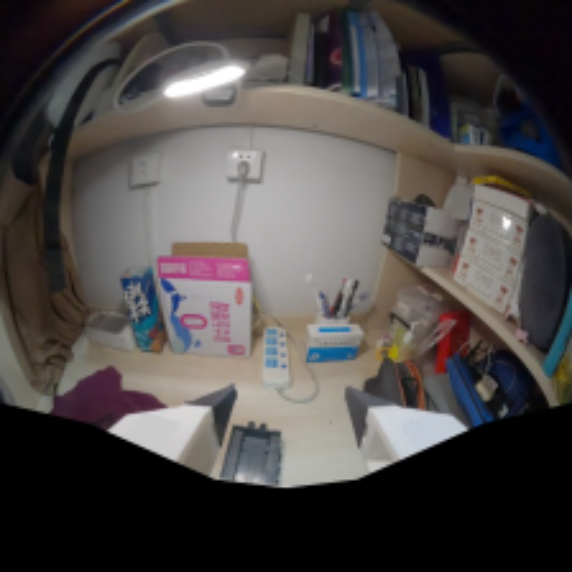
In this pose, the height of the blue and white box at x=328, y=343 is 97 mm.
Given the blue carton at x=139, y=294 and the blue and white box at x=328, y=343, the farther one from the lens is the blue and white box.
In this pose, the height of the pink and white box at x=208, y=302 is 270 mm.
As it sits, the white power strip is 34 mm tall.
